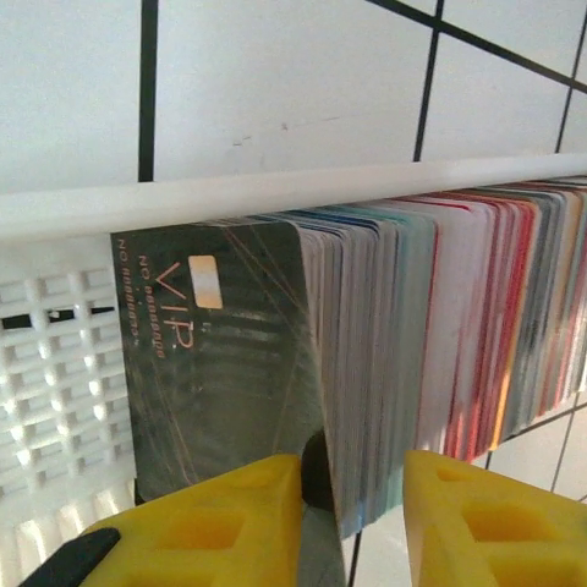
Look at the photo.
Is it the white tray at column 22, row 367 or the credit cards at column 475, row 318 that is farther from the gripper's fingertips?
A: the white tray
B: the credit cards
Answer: A
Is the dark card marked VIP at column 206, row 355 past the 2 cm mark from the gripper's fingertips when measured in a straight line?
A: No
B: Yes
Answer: B
